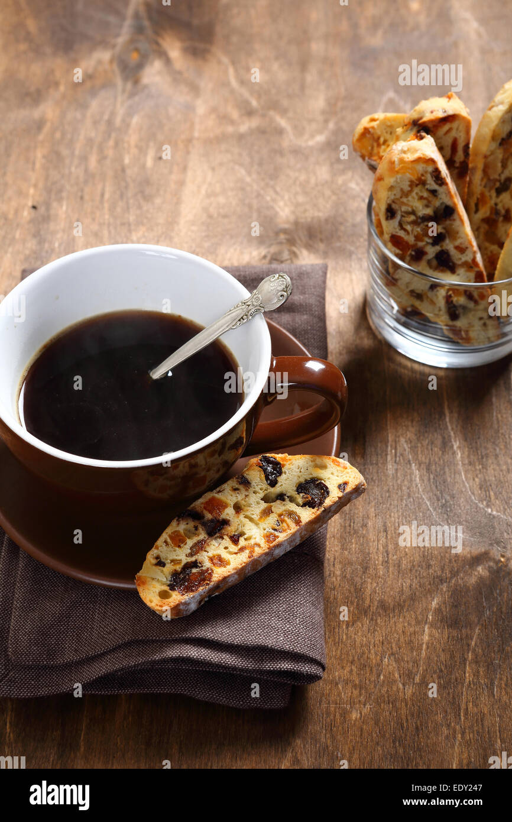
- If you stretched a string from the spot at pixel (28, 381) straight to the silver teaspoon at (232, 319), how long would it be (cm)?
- About 8.1 cm.
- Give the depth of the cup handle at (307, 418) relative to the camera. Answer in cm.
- About 45.2 cm.
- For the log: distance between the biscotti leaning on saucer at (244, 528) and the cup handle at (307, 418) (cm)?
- About 4.7 cm.
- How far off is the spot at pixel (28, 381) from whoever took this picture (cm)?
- About 45.4 cm.
